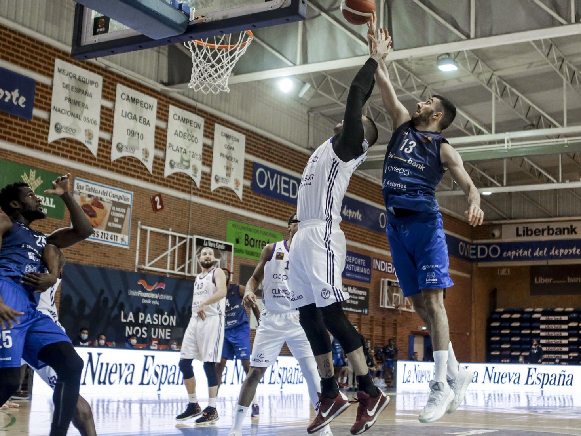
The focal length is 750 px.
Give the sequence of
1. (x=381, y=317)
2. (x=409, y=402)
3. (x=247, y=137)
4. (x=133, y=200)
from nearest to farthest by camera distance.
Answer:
(x=409, y=402) → (x=133, y=200) → (x=247, y=137) → (x=381, y=317)

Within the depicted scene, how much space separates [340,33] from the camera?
17.8m

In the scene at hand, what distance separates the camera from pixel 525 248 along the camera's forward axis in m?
34.9

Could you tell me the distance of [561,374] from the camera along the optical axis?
22.9 meters

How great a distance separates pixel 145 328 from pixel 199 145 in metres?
5.31

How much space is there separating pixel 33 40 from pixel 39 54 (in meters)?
0.33

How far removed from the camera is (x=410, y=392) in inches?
828

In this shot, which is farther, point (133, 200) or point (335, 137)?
point (133, 200)

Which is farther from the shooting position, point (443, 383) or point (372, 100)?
point (372, 100)

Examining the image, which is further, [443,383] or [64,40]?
[64,40]

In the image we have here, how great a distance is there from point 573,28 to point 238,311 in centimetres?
915

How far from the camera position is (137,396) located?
14312mm

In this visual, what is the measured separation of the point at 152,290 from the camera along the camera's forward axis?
18.9 meters

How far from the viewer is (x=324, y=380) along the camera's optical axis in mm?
5354

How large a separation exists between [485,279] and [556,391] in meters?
14.4

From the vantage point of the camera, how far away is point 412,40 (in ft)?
55.1

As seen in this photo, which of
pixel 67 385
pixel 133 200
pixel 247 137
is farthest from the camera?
pixel 247 137

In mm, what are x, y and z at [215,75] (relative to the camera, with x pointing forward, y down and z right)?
(13648, -2585, -1359)

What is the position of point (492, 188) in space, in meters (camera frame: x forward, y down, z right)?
(28.63, -1.13, 7.70)

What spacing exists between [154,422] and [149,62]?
12.6 metres

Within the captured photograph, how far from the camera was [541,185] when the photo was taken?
88.3ft

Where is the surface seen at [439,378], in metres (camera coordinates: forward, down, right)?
(5.44, 1.17, 1.09)

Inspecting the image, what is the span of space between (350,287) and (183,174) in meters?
8.66
